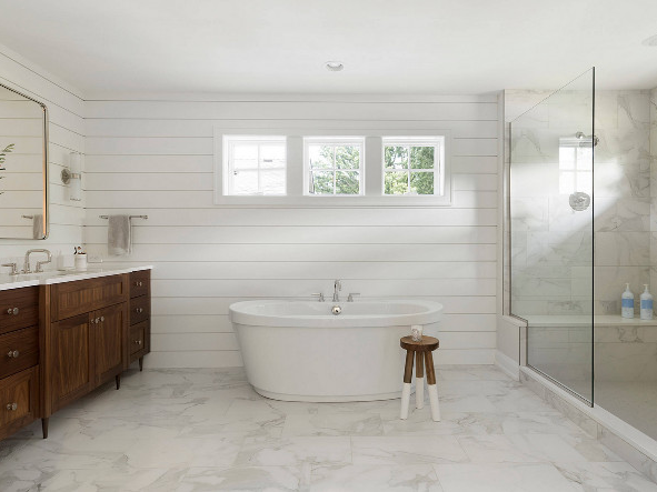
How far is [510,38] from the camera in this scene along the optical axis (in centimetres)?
273

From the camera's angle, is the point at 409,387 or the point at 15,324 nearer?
the point at 15,324

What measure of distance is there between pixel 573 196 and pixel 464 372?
1.64 metres

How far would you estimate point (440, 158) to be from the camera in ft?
12.5

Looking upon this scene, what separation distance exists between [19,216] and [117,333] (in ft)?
3.31

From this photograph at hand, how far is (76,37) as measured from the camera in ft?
9.06

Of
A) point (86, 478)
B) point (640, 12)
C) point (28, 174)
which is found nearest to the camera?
point (86, 478)

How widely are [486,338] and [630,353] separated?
1041 millimetres

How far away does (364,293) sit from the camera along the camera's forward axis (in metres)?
3.75

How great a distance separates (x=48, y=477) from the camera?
2056 millimetres

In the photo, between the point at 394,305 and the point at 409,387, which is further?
the point at 394,305

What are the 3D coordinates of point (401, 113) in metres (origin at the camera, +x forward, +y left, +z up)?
(3.73, -0.63, 1.13)

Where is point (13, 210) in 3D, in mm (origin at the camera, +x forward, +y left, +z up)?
(2907, 2053, 232)

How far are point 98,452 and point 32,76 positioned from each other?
8.48 ft

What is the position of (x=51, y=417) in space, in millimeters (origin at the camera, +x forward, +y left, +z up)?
(2751, 1713, -1061)

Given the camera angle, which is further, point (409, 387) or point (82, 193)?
point (82, 193)

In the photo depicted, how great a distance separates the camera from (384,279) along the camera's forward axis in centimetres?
374

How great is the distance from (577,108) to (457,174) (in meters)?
1.18

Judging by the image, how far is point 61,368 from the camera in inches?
99.5

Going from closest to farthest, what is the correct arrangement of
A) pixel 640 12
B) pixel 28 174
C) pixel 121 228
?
pixel 640 12, pixel 28 174, pixel 121 228

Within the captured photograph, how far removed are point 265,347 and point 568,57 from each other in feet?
9.45

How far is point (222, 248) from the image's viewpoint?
373 centimetres

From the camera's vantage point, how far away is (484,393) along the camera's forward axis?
121 inches
